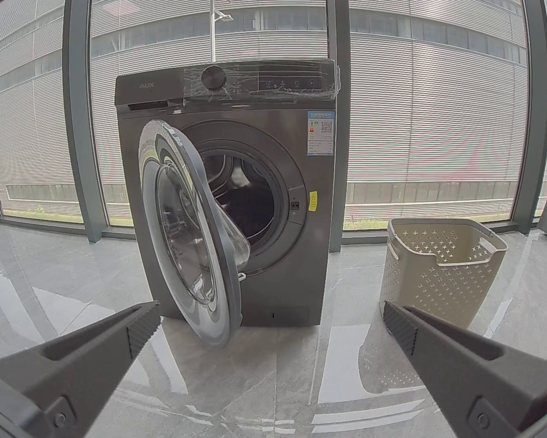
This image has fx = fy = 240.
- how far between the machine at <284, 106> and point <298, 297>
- roughly 561 millimeters
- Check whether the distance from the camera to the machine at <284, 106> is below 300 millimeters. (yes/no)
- no
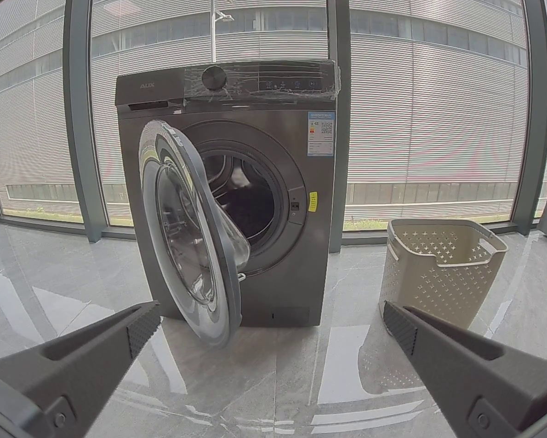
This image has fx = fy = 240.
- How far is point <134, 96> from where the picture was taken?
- roughly 508 millimeters
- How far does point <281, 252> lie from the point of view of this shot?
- roughly 689 millimeters
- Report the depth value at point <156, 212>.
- roughly 600 millimeters
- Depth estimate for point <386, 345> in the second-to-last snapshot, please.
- roughly 718 millimeters
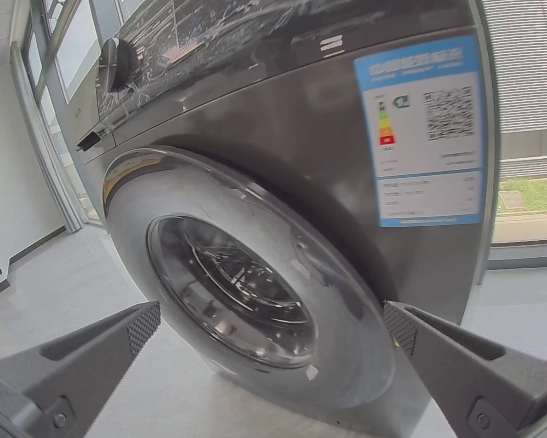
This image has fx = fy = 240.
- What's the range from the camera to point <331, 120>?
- roughly 135 millimeters
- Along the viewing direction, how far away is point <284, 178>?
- roughly 177 millimeters
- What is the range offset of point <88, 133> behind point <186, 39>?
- roughly 152 millimeters
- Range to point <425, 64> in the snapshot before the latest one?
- roughly 954 millimeters
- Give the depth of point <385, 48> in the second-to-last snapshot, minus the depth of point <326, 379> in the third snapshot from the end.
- 303 millimeters
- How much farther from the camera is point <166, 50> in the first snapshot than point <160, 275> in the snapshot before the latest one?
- 266 millimeters
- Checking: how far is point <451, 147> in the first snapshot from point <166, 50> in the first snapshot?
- roughly 1685 millimeters
